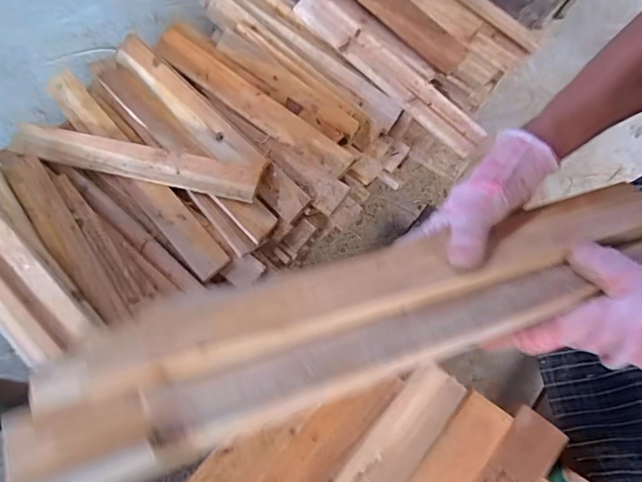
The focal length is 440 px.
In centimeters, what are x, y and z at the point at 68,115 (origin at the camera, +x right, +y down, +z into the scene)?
(-48.8, -23.6, 86.8)

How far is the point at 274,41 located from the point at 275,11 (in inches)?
3.45

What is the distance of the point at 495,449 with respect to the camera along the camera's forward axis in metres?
0.48

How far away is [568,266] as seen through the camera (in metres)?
0.37

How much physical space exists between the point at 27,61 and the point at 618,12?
78.14 inches

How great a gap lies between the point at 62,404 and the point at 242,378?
0.519ft

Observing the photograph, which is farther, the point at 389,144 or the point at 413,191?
the point at 413,191

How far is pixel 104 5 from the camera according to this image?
1.38 m

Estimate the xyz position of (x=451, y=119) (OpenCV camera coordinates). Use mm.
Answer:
(244, -220, 864)

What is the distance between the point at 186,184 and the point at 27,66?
33.97 inches

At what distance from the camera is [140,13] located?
142.2 cm

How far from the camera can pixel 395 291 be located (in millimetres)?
346

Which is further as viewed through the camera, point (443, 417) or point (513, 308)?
point (443, 417)

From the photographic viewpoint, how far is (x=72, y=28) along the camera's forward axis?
53.98 inches

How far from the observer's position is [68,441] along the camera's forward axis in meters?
0.34

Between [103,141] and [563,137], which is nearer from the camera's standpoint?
[563,137]

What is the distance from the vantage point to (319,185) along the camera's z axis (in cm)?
82.2

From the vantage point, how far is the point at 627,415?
53.1 cm

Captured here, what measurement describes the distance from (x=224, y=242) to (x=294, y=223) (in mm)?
135

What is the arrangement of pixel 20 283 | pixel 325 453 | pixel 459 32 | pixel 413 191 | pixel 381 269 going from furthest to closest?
pixel 413 191
pixel 459 32
pixel 20 283
pixel 325 453
pixel 381 269

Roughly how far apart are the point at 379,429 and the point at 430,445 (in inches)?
2.32

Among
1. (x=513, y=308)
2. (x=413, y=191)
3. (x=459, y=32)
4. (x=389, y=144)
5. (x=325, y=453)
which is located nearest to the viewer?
(x=513, y=308)

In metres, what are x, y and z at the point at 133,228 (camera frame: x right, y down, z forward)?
(-0.347, -0.017, 0.809)
